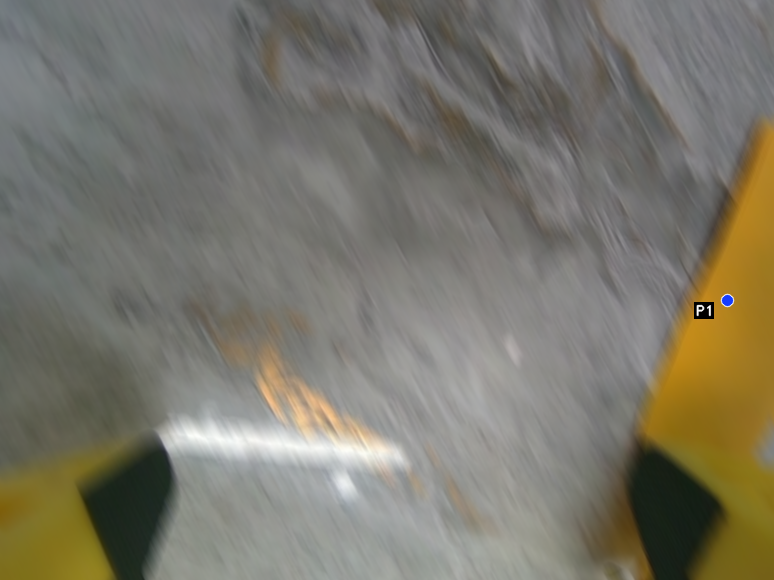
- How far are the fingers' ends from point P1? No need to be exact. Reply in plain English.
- The fingertips are 17 centimeters from point P1.
